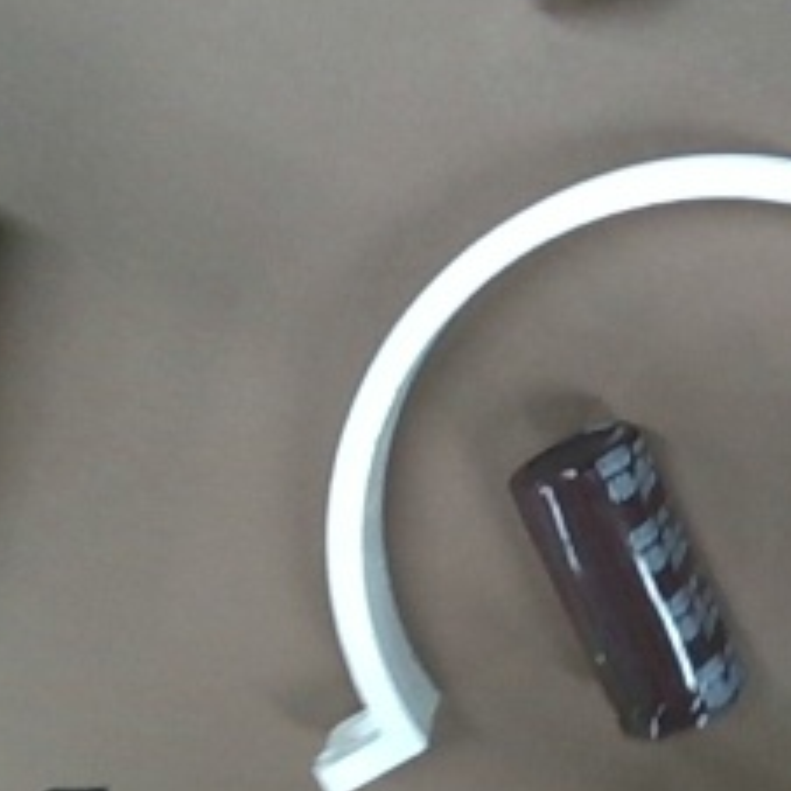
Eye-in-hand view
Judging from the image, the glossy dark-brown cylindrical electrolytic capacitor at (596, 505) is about 2.5 inches long.
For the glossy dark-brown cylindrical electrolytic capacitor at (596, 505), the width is 1.1 inches.
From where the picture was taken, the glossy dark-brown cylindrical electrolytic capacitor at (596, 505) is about 10.7 inches away.
